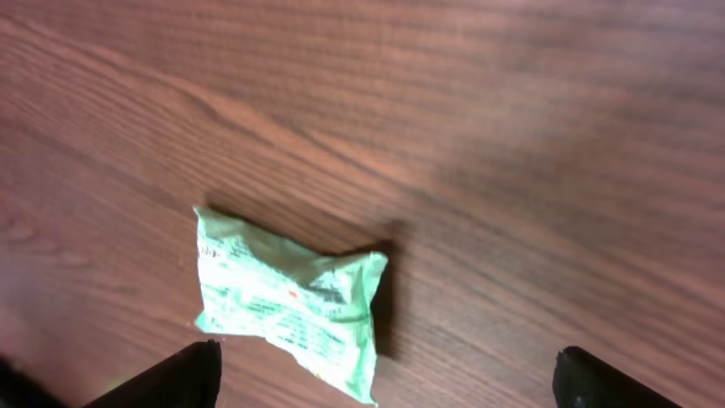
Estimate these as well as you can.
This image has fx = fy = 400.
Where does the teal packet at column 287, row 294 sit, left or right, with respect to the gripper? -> Left.
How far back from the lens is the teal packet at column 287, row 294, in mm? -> Roughly 204 mm.
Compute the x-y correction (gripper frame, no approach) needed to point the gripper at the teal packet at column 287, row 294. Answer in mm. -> Left by 52 mm, down by 49 mm.
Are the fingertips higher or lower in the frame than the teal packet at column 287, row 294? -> Lower.
